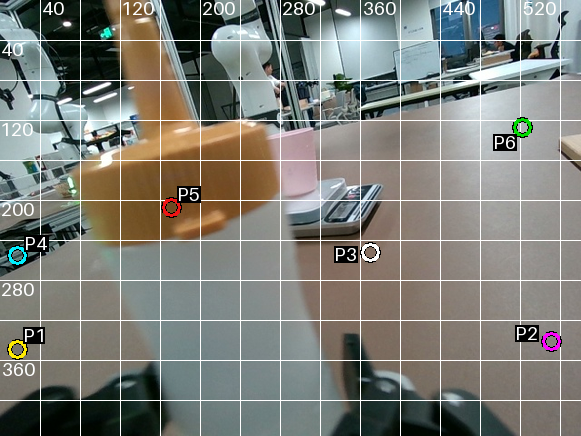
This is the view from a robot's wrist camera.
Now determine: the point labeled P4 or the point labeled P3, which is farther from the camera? the point labeled P4
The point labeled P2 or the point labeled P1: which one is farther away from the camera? the point labeled P1
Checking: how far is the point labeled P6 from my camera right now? about 28.0 inches
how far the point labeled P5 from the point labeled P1 about 15.1 inches
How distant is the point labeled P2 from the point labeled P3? about 6.9 inches
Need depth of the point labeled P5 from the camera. about 3.3 inches
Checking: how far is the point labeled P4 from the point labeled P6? about 62.6 inches
